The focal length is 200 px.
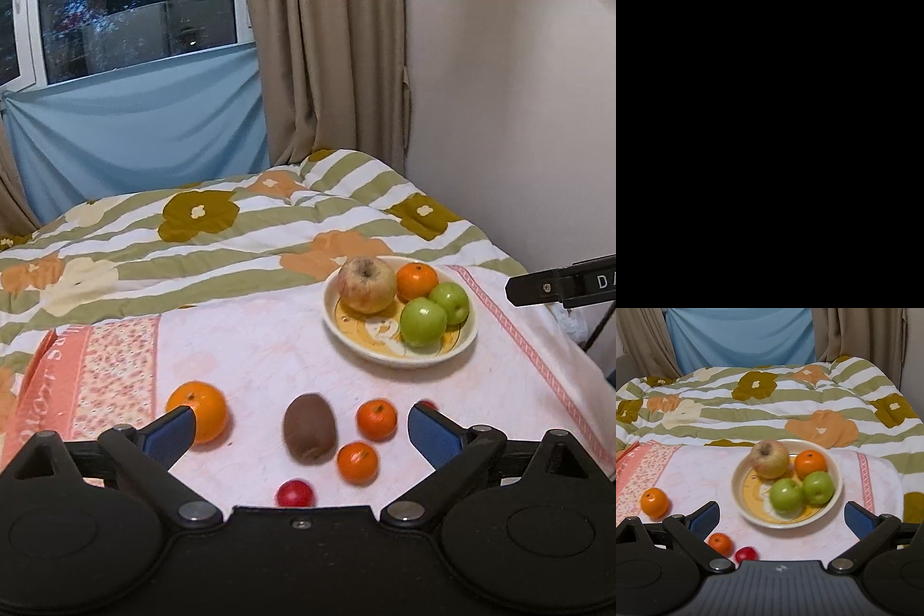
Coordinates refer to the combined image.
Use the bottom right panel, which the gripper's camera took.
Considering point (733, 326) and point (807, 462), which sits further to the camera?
point (733, 326)

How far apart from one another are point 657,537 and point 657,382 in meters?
1.667

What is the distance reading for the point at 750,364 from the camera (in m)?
1.502

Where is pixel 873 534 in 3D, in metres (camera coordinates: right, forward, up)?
(0.041, 0.073, -0.030)

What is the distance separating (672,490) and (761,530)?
225 mm

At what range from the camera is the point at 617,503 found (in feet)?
1.332

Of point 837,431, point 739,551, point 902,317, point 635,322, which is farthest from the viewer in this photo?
point 635,322

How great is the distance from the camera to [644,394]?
1.191m

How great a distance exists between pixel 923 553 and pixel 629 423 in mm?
1306

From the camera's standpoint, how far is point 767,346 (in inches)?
54.76

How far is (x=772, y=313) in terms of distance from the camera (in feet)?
3.971

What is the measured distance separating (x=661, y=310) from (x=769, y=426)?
138.2 centimetres

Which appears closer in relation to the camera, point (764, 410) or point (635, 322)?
point (764, 410)

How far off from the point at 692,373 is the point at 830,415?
3.746 ft

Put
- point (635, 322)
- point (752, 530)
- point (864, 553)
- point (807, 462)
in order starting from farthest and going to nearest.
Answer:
point (635, 322), point (807, 462), point (752, 530), point (864, 553)

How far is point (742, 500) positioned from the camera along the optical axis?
365mm

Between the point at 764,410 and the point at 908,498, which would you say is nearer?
the point at 908,498

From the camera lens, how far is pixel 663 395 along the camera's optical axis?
1165 mm

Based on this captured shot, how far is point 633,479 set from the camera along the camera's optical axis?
18.12 inches

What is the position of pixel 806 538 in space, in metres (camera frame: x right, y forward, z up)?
(0.056, 0.307, -0.121)

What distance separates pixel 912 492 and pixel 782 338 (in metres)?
1.346

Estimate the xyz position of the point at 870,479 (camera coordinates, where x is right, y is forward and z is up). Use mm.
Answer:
(191, 364, -34)

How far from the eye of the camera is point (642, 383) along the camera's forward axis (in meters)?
1.249
